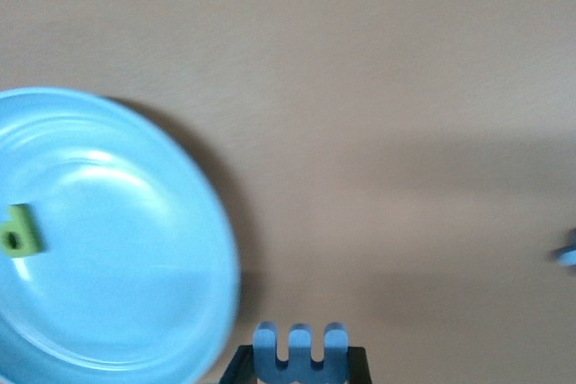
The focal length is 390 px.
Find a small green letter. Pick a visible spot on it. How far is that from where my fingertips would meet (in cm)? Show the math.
Where the fingertips would meet: at (299, 381), depth ≈ 16.4 cm
Small green letter: at (18, 233), depth ≈ 23.8 cm
Forward = object depth - fingertip depth = 23.8 - 16.4 = 7.4 cm
Right of the fingertips ≈ -17.8 cm
Down from the fingertips ≈ -6.3 cm
Straight-line distance = √(forward² + right² + down²) = √(7.4² + (-17.8)² + (-6.3)²) = 20.3 cm
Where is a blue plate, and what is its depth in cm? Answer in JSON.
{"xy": [121, 313], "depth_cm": 25.4}
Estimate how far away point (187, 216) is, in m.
0.234
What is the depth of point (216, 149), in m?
0.228
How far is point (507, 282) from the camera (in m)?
0.236
